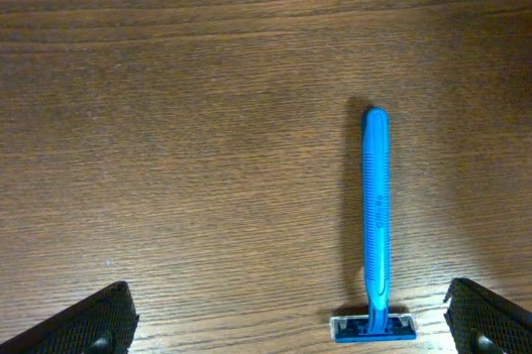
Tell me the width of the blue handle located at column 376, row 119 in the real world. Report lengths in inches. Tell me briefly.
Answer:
The estimated width of the blue handle located at column 376, row 119 is 0.4 inches.
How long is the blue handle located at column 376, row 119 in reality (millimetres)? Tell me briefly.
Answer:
Taking its longest dimension, the blue handle located at column 376, row 119 measures about 107 millimetres.
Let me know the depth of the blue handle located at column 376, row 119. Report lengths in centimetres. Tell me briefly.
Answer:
The blue handle located at column 376, row 119 is at a depth of 14.3 centimetres.
